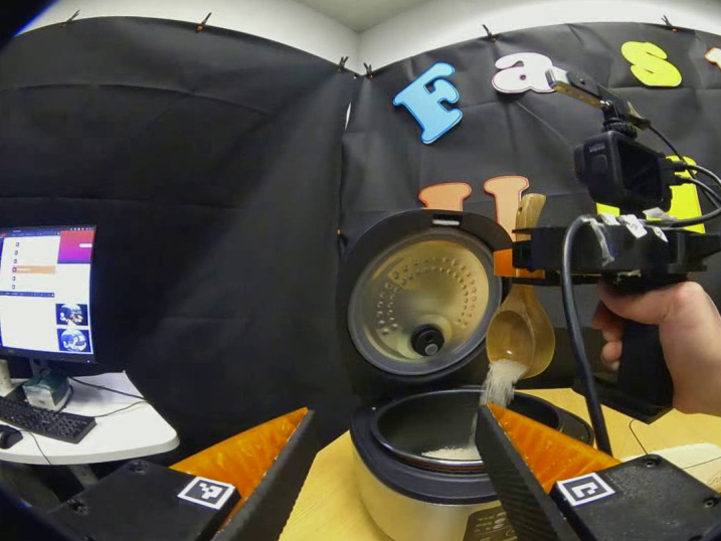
Q1. Would you say the spot at pixel [436, 440] sits under 14 centimeters away from the camera?
A1. Nope.

Q2. Compute the depth of the spot at pixel [602, 78] in camera coordinates. Measure in centimeters. Round it.
A2. I'd estimate 53 centimeters.

Q3. Can you measure the spot at pixel [202, 261] to the spot at pixel [522, 488] (centimeters)? Round it.
A3. 89 centimeters or so.

Q4. Work out how far the spot at pixel [415, 161] is from the camera's viewpoint. Measure in centimeters. Round it.
A4. Somewhere near 91 centimeters.

Q5. Find the distance between the spot at pixel [407, 248] and the spot at pixel [436, 440]. Measure in centimeters. Round it.
A5. Roughly 26 centimeters.

Q6. Determine the distance from the spot at pixel [415, 161] to the spot at pixel [602, 78]. Measure in centimeters. Round it.
A6. Looks like 65 centimeters.

Q7. Compared with the spot at pixel [522, 488], is the spot at pixel [407, 248] closer to the camera?
A7. Nope.

Q8. Depth to the spot at pixel [202, 261], please. Measure in centimeters. Round it.
A8. It's roughly 81 centimeters from the lens.

